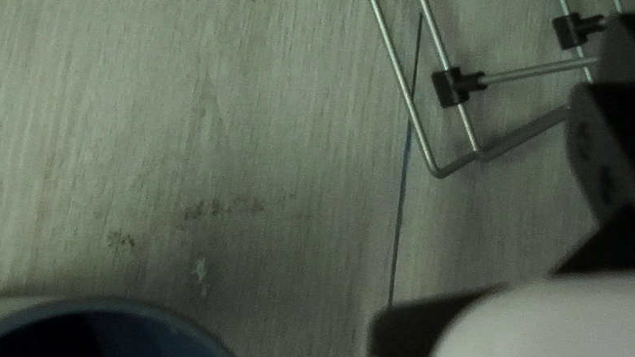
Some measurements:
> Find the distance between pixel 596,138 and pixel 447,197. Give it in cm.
Somewhere around 27.7 cm.
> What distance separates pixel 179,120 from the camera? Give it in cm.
Its depth is about 34.9 cm.
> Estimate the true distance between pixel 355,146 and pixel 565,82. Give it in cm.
Roughly 13.8 cm in a straight line.
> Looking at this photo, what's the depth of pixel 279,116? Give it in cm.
I'd estimate 37.3 cm.
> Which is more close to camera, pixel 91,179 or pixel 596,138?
I'd say pixel 596,138.
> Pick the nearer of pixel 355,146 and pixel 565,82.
Pixel 355,146 is the nearer one.
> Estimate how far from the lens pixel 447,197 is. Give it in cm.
It's roughly 41.8 cm from the lens.
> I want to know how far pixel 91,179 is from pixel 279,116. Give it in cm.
Looks like 8.5 cm.
